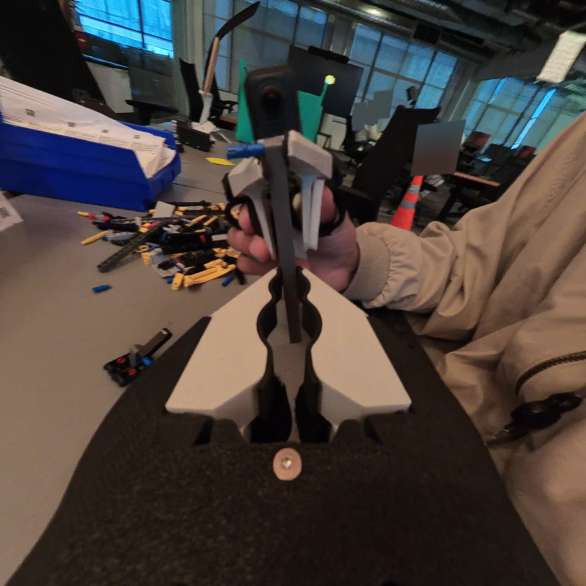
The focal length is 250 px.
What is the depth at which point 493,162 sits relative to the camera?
357.8cm

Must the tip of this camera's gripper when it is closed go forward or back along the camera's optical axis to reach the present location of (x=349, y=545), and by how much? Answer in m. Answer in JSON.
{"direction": "back", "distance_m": 0.113}

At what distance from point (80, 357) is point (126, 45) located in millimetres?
6908

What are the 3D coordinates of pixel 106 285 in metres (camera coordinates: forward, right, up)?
(0.275, -0.209, 0.008)

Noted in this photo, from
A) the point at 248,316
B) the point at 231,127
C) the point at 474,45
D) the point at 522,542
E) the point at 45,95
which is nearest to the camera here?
the point at 522,542

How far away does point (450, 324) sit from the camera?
33.4 centimetres

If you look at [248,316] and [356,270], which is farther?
[356,270]

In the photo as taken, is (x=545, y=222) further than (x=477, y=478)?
Yes

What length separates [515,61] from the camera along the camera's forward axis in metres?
4.47

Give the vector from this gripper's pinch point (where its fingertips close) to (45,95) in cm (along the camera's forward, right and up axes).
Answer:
(29.0, -44.6, 34.0)

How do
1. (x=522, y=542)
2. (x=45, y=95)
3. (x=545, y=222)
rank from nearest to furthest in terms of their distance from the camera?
(x=522, y=542)
(x=545, y=222)
(x=45, y=95)

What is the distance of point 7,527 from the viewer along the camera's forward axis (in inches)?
5.19

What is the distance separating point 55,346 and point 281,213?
0.788 ft

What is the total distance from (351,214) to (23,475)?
120.9cm

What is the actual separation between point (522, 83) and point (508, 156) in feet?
9.78

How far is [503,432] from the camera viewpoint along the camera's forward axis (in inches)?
9.27

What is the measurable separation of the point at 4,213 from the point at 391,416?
0.50 m

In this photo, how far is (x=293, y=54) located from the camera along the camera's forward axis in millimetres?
4559

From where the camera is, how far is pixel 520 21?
147.78 inches

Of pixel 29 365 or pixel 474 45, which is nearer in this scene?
pixel 29 365

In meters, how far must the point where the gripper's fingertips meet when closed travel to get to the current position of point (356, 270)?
0.14

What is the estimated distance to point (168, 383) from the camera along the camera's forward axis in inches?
2.75

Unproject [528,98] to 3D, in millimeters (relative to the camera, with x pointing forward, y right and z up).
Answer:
(4918, 4710, 3886)

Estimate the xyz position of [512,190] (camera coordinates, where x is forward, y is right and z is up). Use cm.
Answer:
(30.5, 27.2, 12.7)

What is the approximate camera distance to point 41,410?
6.91 inches

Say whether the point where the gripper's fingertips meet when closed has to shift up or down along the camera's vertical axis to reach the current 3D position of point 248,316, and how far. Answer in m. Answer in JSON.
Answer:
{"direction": "down", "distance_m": 0.023}

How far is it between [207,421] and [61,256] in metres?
0.37
